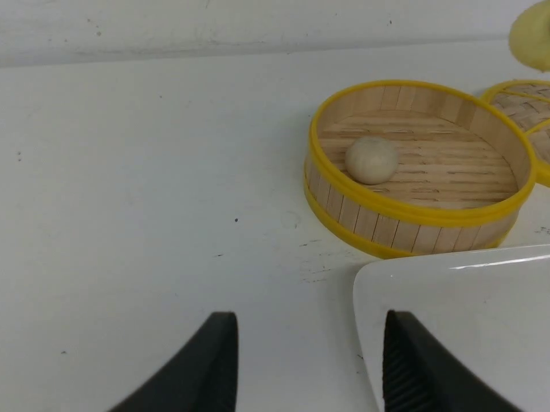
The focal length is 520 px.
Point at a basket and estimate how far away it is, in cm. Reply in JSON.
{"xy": [400, 213], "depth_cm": 44.7}
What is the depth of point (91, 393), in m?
0.373
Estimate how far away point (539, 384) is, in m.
0.401
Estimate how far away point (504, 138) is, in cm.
56.0
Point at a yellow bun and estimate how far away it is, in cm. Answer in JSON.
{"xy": [540, 50], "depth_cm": 41.6}
